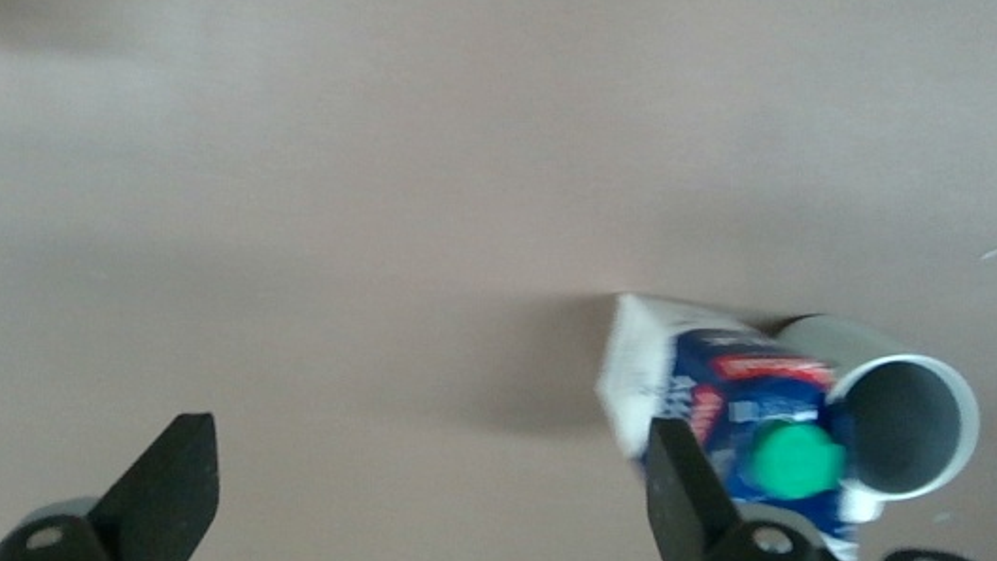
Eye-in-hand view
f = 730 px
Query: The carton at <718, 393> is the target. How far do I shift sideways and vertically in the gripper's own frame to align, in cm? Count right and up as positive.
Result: 11.6, -4.5
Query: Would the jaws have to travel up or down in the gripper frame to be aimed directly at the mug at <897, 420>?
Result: down
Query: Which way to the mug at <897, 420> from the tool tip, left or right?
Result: right
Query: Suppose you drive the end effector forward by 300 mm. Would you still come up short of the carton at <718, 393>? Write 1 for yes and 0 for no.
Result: 0
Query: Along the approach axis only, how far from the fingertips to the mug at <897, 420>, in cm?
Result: 28.1
